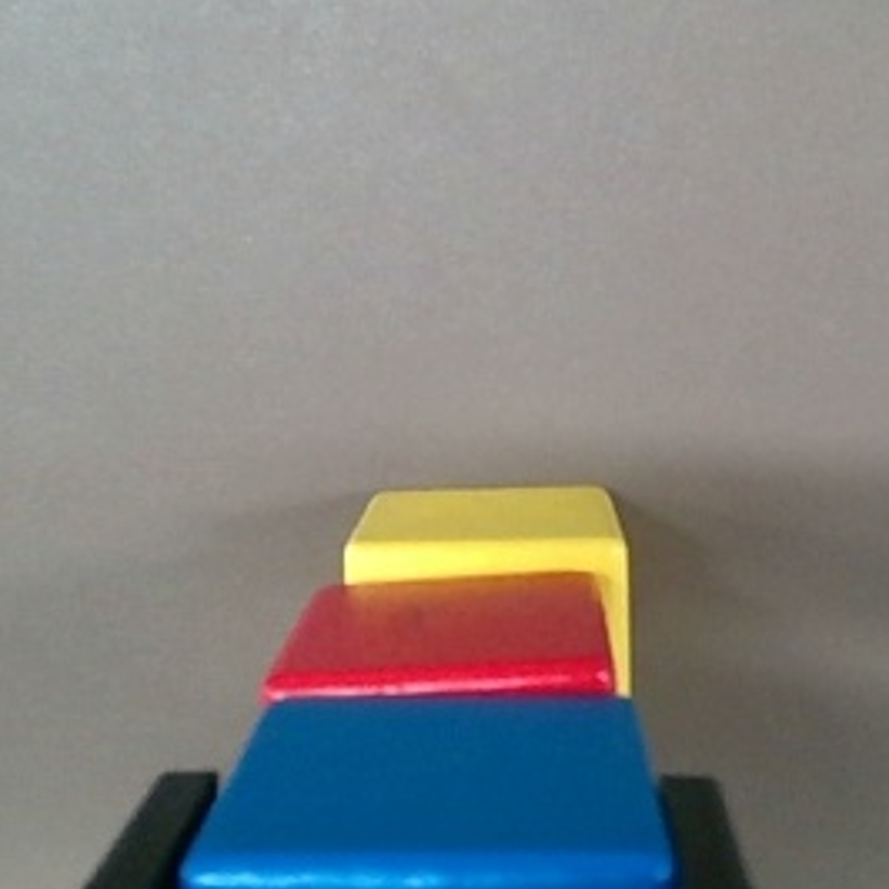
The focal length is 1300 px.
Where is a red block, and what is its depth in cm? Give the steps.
Pixel: (462, 636)
Opposite edges: (287, 640), (605, 634)
Apparent span = √((605 - 287)² + (640 - 634)²) = 318 px
Real span ≈ 4.8 cm
Depth = focal length · real span / apparent span = 1300 · 4.8 / 318 = 19.6 cm
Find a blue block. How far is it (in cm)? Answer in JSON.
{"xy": [426, 880], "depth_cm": 13.0}
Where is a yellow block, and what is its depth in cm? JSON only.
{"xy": [416, 536], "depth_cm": 23.2}
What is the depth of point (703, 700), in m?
0.28
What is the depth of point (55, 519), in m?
0.27
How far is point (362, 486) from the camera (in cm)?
27.4
